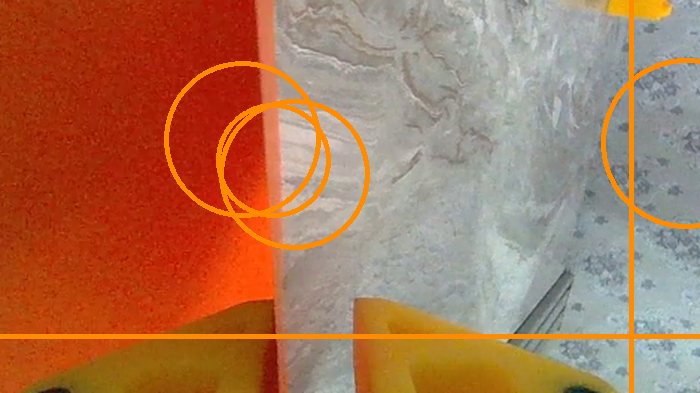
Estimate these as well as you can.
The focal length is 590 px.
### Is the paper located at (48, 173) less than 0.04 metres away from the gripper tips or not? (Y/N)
N.

